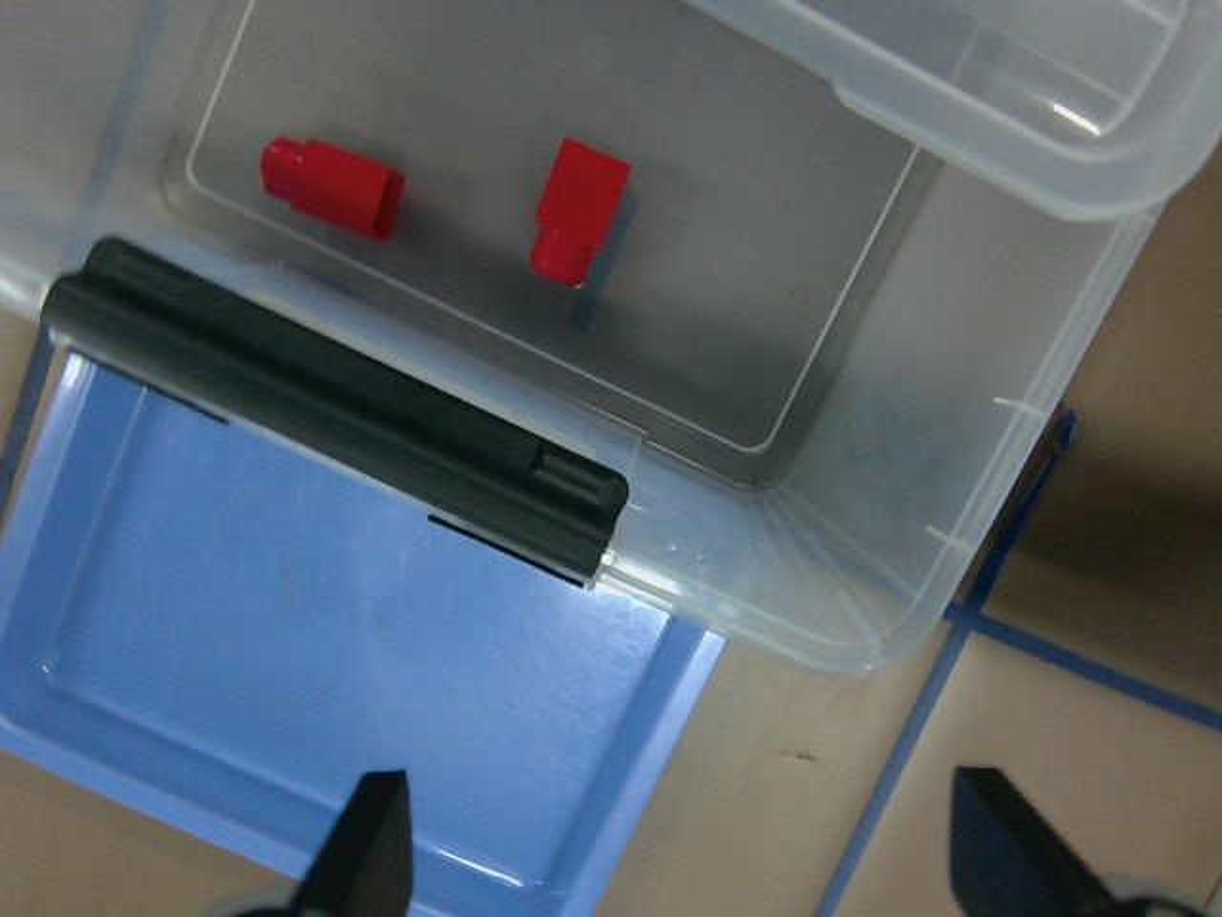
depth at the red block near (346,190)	0.381 m
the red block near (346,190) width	0.032 m
